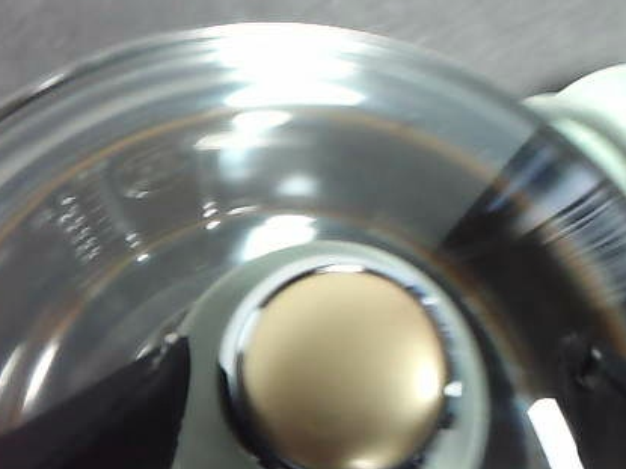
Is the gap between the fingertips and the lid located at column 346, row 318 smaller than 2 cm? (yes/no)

yes

